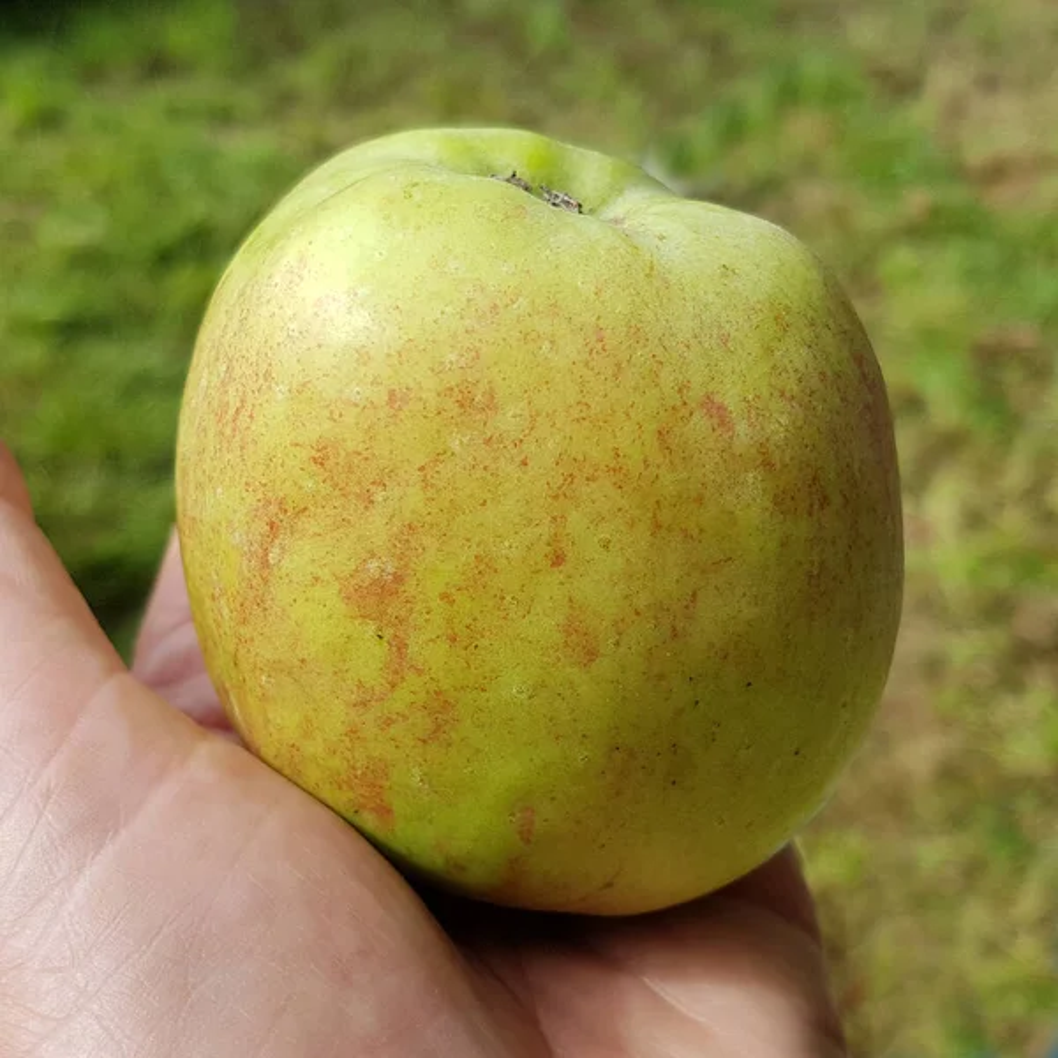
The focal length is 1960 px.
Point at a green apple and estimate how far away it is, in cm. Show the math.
Pixel: (542, 521)
Opposite edges: (341, 156), (737, 875)
Size in the image = sqrt((737 - 341)^2 + (875 - 156)^2) = 821 px
True size: about 8.1 cm
Depth = focal length * true size / size in the image = 1960 * 8.1 / 821 = 19.3 cm
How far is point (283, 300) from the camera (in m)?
0.197
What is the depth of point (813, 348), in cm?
19.8
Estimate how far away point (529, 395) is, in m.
0.188
